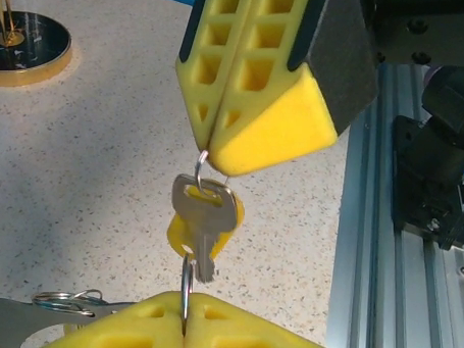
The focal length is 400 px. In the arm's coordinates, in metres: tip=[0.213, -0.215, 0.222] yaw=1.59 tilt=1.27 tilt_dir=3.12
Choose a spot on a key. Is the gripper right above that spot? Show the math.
Key: pixel (200, 206)
Spot straight below the gripper: below the picture
Gap right in the picture ≈ 0.004 m
Gap up in the picture ≈ 0.032 m
Picture right, in the arm's axes = (cos(yaw), sin(yaw)) = (cos(1.59), sin(1.59)) = (-0.019, 1.000)
Picture up, in the arm's axes = (-sin(yaw), cos(yaw)) = (-1.000, -0.019)
Move = gap right × picture right + gap up × picture up = 0.004 × (-0.019, 1.000) + 0.032 × (-1.000, -0.019) = (-0.032, 0.003) m
New position = tip + move = (0.213, -0.215) + (-0.032, 0.003) = (0.181, -0.212) m
Distance to move = √((-0.032)² + 0.003²) = 0.032 m
Lined up (within 0.02 m)? 0.032 ≥ 0.02, so no
